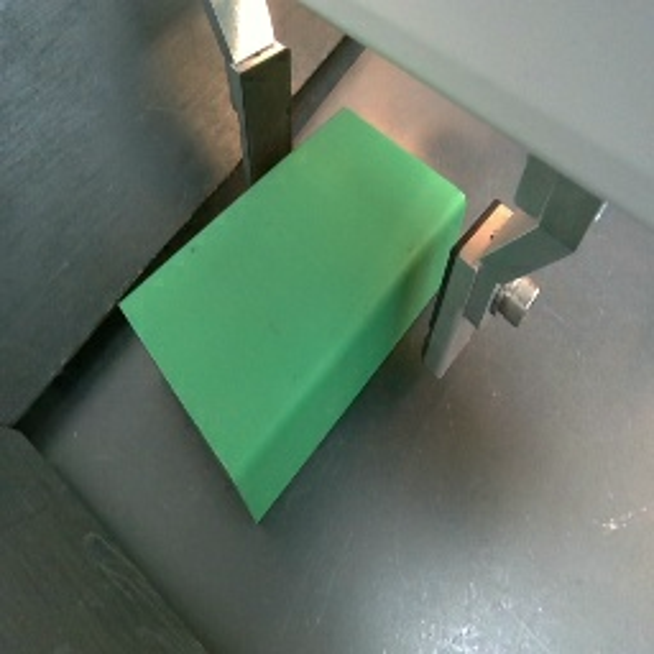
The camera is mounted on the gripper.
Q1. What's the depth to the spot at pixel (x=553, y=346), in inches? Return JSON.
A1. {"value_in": 5.8}

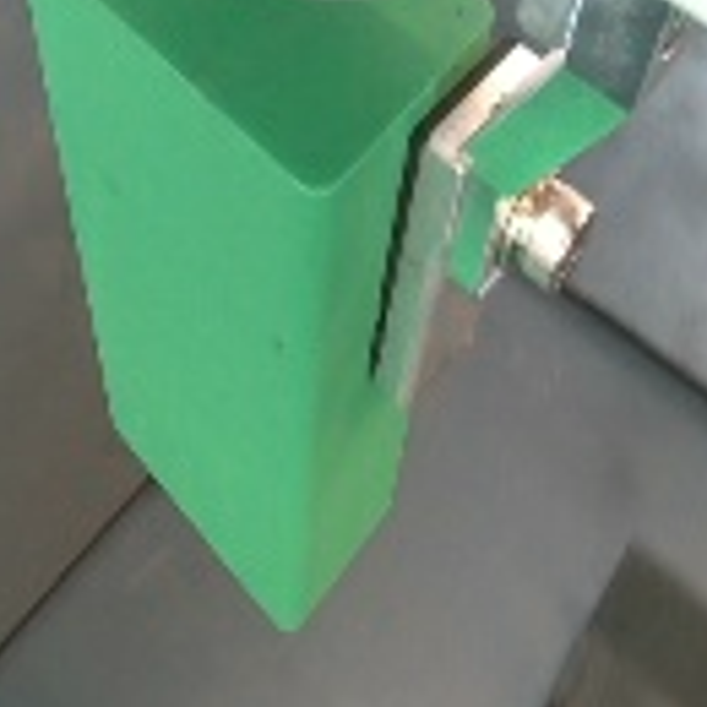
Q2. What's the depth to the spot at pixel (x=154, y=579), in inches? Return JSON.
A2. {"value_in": 16.9}

